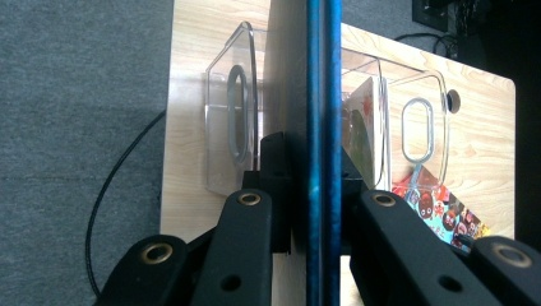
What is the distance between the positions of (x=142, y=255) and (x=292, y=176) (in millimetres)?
46

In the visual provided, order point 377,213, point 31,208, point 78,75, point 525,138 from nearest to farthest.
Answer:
point 377,213 < point 31,208 < point 78,75 < point 525,138

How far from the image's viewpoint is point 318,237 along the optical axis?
71mm

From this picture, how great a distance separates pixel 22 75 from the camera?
0.762 meters

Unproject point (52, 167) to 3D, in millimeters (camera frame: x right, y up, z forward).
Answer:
(-623, -42, 787)

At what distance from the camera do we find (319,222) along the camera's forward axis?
71 mm

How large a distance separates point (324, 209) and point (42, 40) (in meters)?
1.030

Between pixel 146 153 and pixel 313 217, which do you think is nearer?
pixel 313 217

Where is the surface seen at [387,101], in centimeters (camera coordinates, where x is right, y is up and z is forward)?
(12.7, 5.6, 30.0)

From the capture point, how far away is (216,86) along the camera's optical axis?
34.2 cm

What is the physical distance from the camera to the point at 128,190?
870 mm

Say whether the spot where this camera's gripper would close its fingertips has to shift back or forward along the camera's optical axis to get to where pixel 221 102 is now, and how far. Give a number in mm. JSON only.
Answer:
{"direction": "forward", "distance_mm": 231}

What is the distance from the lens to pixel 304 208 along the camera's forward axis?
7.4 centimetres

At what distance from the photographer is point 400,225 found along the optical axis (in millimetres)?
65

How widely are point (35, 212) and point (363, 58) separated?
0.931 metres

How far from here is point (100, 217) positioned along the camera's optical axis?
836 mm

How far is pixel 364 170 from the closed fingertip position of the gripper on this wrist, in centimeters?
22.5

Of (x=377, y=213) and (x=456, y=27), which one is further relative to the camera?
(x=456, y=27)

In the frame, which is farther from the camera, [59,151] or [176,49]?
[59,151]

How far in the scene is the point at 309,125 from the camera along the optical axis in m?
0.071

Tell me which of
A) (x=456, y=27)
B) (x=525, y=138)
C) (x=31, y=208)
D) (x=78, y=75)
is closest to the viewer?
(x=31, y=208)

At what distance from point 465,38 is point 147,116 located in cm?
171.1

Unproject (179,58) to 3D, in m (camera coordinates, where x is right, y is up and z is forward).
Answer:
(-0.109, 0.114, 0.330)

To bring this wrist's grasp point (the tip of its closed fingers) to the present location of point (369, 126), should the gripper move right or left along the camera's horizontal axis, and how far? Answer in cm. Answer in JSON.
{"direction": "right", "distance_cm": 10.2}

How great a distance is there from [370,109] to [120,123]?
0.806 metres

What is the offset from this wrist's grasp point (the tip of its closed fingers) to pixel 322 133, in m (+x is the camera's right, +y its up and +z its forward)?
(0.003, 0.007, -0.041)

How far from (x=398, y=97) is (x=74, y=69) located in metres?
0.892
